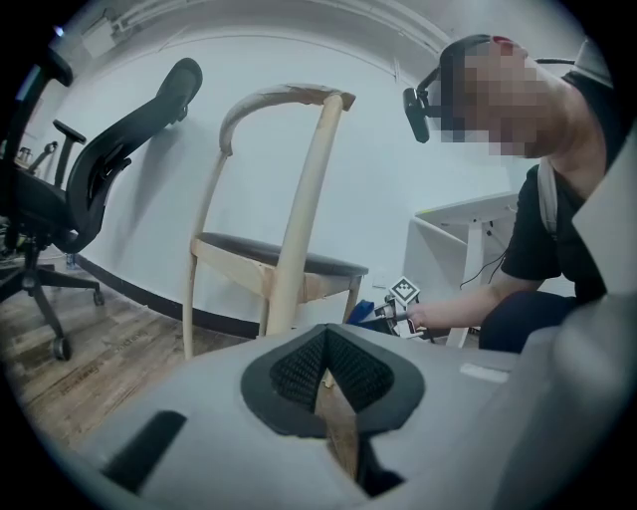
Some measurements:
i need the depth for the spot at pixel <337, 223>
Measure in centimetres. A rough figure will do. 68
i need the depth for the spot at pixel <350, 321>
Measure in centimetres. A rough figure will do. 39
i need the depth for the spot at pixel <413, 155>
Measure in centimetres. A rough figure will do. 81
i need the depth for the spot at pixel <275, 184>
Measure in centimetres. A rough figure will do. 61
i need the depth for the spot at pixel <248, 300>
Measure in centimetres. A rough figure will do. 59
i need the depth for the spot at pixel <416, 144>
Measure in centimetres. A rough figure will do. 82
